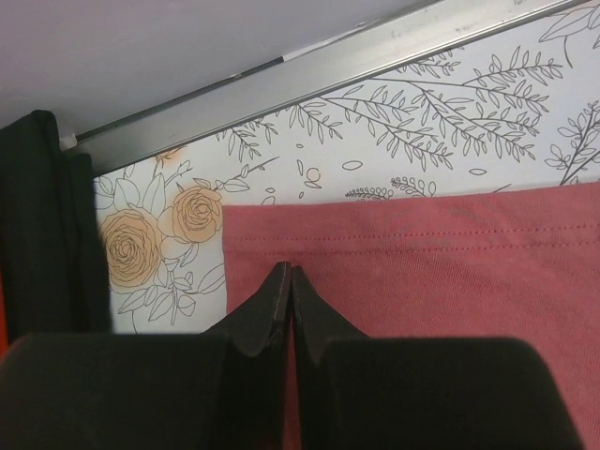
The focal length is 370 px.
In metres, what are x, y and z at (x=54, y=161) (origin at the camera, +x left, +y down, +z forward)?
(0.110, -0.031, 0.168)

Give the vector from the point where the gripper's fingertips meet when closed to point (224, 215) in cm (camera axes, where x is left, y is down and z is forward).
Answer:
(2.8, -2.4, 1.2)

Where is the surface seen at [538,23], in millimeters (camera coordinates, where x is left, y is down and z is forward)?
(-91, -76, 135)

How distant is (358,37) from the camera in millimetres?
169

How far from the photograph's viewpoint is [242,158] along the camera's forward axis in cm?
16.4

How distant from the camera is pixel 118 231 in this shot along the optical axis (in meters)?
0.179

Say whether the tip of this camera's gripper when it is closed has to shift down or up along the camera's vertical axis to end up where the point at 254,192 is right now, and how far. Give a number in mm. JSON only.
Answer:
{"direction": "up", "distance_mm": 34}

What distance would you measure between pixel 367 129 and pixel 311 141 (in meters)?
0.024

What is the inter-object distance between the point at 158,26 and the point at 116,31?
1.6 cm

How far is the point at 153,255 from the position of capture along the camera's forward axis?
0.173m

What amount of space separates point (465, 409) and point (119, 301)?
0.178 m

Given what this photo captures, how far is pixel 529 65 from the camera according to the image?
135 millimetres

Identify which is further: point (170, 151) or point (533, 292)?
point (170, 151)

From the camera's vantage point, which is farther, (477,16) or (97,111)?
(97,111)

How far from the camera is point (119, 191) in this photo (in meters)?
0.181

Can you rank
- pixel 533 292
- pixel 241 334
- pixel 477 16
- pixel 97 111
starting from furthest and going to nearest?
pixel 97 111
pixel 477 16
pixel 533 292
pixel 241 334

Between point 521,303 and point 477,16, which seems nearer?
point 521,303

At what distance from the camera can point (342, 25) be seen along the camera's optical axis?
6.62 inches

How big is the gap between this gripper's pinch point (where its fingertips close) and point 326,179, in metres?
0.041

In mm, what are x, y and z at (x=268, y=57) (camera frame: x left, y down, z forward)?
(12, -83, 179)

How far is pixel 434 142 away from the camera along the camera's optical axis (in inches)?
5.60

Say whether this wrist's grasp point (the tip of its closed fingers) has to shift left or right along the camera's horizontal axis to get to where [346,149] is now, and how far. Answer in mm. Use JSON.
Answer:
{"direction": "right", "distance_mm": 23}

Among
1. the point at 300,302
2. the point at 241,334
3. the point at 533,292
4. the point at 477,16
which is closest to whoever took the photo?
the point at 241,334

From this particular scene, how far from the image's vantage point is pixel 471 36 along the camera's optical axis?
154 millimetres

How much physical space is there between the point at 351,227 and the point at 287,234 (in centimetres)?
2.6

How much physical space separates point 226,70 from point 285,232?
0.090 metres

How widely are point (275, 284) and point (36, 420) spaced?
8.9cm
